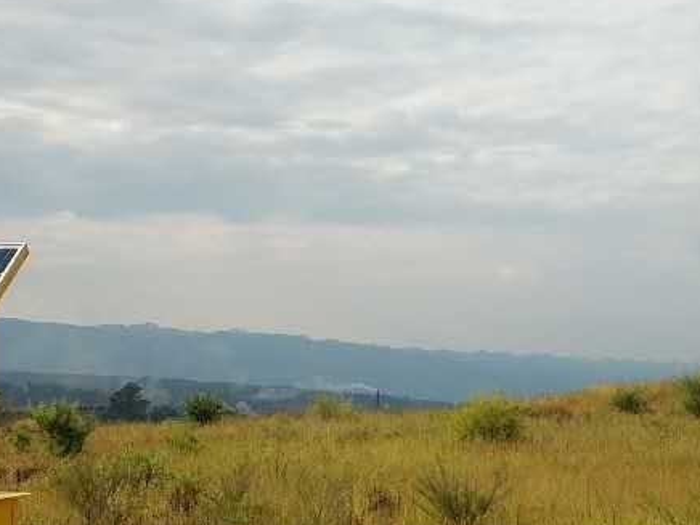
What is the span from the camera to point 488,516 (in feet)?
42.2

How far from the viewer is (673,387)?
3170 centimetres

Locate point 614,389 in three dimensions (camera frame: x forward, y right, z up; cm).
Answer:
(3198, 590, -286)

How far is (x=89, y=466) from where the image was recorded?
44.7ft

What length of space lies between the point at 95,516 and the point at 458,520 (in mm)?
3185

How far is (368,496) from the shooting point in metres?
14.0

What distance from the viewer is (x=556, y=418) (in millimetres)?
26232

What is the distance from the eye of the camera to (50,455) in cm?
1826

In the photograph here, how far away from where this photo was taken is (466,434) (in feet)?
68.8

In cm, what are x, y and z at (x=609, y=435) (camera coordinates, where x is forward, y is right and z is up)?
(2059, 373, -252)

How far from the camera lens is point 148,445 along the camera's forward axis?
20.3 meters

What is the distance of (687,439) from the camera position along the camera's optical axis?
781 inches

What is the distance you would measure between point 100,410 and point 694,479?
1526 centimetres

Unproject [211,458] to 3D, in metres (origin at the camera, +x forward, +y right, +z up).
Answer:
(17.09, -1.72, -2.41)

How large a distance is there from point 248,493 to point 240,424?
1164cm
